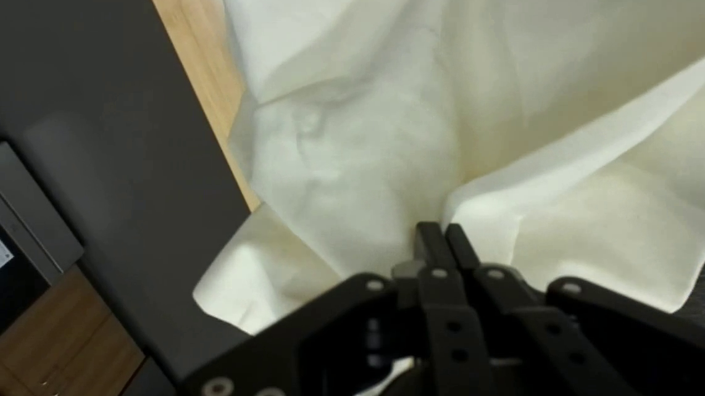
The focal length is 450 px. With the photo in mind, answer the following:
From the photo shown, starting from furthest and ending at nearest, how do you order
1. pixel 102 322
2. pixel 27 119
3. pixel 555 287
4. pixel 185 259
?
pixel 102 322 → pixel 185 259 → pixel 27 119 → pixel 555 287

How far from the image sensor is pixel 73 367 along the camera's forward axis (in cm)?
265.5

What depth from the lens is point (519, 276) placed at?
0.127 m

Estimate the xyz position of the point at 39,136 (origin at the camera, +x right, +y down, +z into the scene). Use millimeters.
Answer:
(-1565, -307, 2305)

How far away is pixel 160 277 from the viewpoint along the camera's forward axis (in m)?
2.771

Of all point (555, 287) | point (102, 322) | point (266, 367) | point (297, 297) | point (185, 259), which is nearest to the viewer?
point (266, 367)

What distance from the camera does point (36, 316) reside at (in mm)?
2472

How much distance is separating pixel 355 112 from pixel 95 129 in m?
2.394

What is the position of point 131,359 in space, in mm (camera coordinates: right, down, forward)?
(-1483, 1084, 3052)

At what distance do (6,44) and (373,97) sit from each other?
247.3 centimetres

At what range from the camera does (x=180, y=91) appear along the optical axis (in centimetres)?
194.9

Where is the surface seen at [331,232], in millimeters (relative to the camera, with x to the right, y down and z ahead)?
(-7, 12, 159)

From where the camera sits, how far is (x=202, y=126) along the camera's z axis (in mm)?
2031

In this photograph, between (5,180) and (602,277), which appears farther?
(5,180)

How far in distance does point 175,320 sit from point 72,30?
6.189ft

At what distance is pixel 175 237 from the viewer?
2.526 meters

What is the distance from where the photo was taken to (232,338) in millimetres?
3017

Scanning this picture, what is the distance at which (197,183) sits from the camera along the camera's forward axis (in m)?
2.237

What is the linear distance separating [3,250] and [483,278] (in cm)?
285.0

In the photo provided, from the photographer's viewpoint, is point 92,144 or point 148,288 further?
point 148,288

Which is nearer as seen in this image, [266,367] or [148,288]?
[266,367]

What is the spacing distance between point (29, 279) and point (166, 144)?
1.138m

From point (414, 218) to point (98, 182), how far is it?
2.635m
